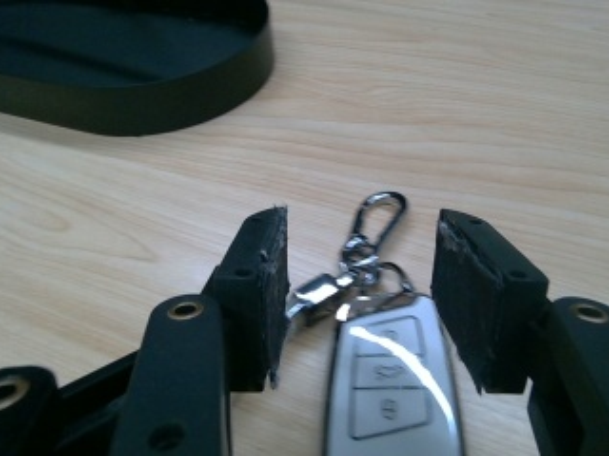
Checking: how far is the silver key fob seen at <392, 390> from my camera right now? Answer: About 11.5 cm
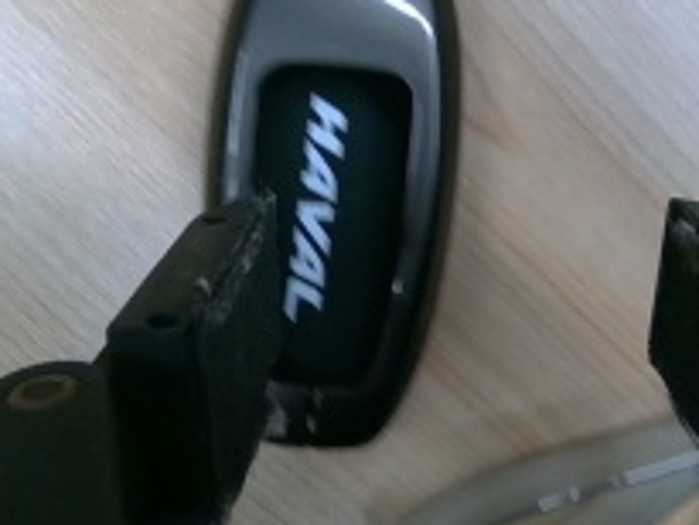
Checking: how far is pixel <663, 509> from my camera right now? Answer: About 14.5 cm
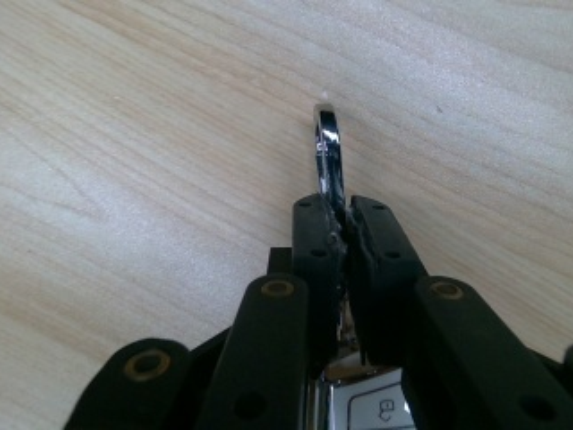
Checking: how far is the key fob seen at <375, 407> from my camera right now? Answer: About 8.3 cm
